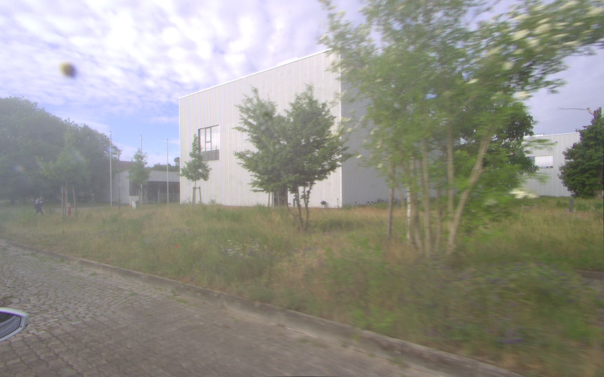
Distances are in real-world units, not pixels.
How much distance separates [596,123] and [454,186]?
175ft

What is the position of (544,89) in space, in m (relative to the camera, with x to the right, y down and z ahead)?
(2.54, -1.06, 3.25)

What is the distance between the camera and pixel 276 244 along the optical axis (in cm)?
622

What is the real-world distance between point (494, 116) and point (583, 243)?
5.02 m

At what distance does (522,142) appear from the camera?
3360mm

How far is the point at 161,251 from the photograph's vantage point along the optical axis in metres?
6.44

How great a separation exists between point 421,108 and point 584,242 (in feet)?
18.6

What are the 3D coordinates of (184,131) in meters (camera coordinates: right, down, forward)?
(-16.12, -8.22, 42.25)

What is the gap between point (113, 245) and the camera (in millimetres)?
7658

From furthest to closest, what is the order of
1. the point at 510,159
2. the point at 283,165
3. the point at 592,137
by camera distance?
the point at 592,137 > the point at 283,165 > the point at 510,159

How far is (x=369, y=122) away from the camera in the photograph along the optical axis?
426cm

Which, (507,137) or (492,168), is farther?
(507,137)

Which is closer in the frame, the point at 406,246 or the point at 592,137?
the point at 406,246

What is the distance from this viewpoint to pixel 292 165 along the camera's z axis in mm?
8406

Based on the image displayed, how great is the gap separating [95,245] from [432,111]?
28.0 ft

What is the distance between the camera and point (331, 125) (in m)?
8.74

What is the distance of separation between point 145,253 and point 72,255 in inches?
96.1

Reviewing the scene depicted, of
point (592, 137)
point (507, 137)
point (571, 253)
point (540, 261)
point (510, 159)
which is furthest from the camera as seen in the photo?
point (592, 137)

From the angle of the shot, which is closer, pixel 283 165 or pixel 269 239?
pixel 269 239

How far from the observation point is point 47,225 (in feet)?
48.1

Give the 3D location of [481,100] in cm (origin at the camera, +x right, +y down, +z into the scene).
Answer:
(208, -105, 359)

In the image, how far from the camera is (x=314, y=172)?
29.6ft

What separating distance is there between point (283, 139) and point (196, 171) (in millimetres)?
17976
